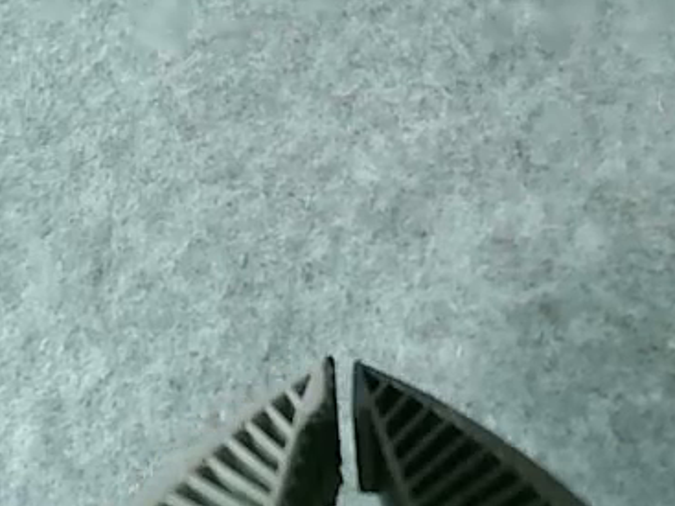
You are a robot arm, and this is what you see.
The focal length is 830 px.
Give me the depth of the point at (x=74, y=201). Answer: 22.0 centimeters
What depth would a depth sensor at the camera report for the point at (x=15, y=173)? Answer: 23.1 centimeters
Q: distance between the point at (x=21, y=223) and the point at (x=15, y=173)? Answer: 1.5 centimeters
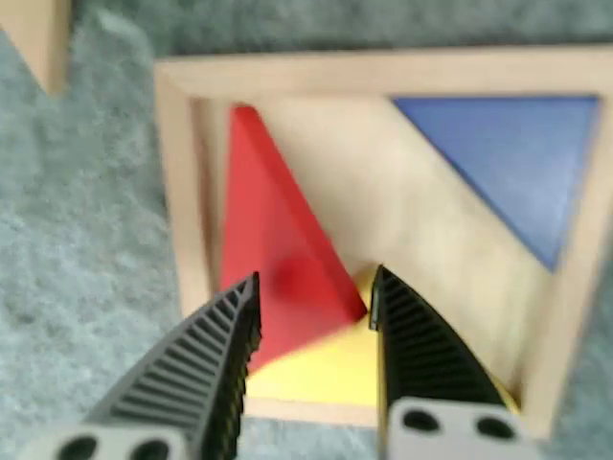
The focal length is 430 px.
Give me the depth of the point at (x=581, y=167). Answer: 10.9 centimeters
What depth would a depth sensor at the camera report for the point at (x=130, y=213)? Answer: 13.0 centimeters
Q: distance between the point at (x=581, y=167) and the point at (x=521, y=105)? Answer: 2.4 centimeters
